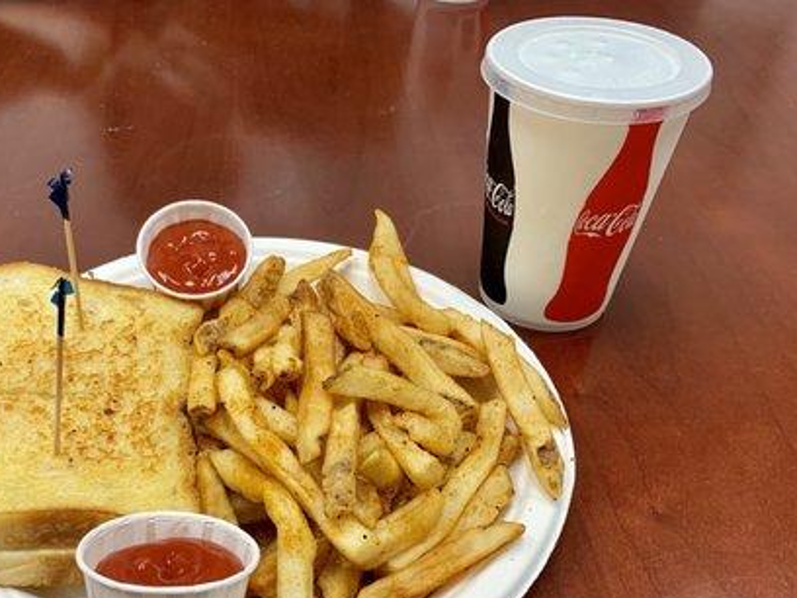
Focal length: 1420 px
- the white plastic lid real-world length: 8.8 centimetres
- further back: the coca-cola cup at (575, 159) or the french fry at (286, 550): the coca-cola cup
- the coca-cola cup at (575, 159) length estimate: 12.4 centimetres
